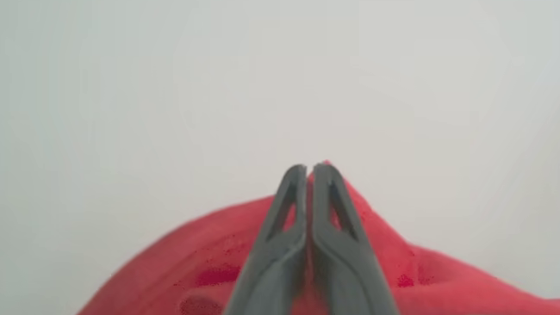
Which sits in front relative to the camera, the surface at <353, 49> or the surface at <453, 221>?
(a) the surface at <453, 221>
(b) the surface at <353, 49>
(b)
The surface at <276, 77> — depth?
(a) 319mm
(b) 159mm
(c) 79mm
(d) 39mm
(a)
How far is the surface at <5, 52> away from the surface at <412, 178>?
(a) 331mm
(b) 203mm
(a)
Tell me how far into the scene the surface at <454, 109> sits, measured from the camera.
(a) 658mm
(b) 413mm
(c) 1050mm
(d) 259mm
(b)
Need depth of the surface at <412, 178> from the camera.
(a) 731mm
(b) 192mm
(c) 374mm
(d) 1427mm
(c)
